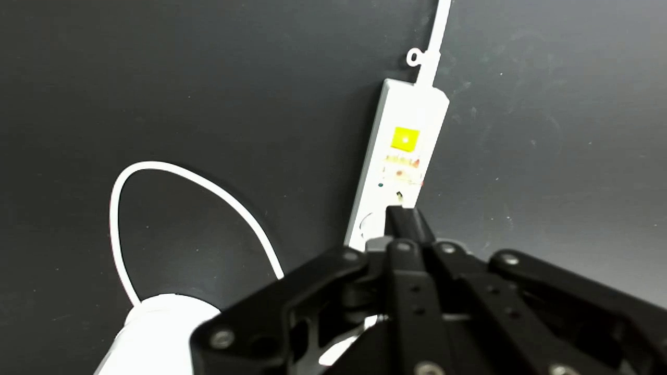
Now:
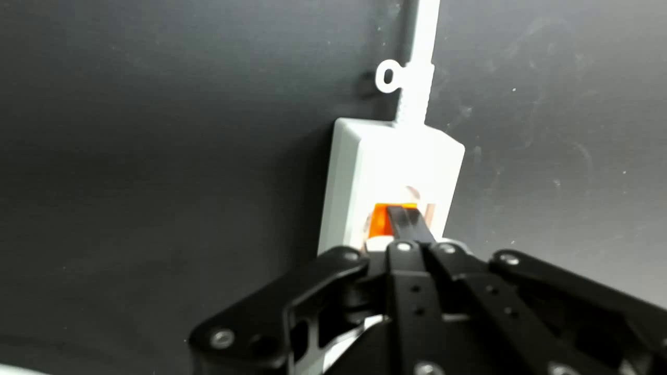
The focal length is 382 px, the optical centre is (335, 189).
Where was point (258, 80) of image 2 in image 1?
[345, 53]
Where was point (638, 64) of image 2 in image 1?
[599, 66]
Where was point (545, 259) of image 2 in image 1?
[522, 197]
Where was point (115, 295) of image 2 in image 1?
[256, 159]
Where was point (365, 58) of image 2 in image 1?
[405, 47]
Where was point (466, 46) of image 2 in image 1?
[469, 44]
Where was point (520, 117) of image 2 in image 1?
[505, 92]
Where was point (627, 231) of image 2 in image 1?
[592, 189]
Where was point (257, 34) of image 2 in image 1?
[348, 29]
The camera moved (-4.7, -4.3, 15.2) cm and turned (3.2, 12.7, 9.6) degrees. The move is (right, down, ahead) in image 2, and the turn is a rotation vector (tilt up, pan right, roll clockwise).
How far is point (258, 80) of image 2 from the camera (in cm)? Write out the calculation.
Same point in image 1: (345, 53)
Lens distortion: small
Corrected for the turn = (345, 53) rotated by (-3.2, -12.7, -9.6) degrees = (239, 81)
Parallax in x = 239 - 258 = -19 px
Pixels from centre = 239 - 335 = -96 px
Depth = (focal length × move right - pixels from centre × move ahead) / parallax = (382 × (-4.7) - (-96) × 15.2) / (-19) = (-1795.4 - (-1459.2)) / (-19) = -336.2 / (-19) = 17.7 cm
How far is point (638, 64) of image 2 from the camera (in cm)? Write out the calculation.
Same point in image 1: (599, 66)
Lens distortion: small
Corrected for the turn = (599, 66) rotated by (-3.2, -12.7, -9.6) degrees = (467, 71)
Parallax in x = 467 - 638 = -171 px
Pixels from centre = 467 - 335 = 132 px
Depth = (focal length × move right - pixels from centre × move ahead) / parallax = (382 × (-4.7) - 132 × 15.2) / (-171) = (-1795.4 - 2006.4) / (-171) = -3801.8 / (-171) = 22.2 cm
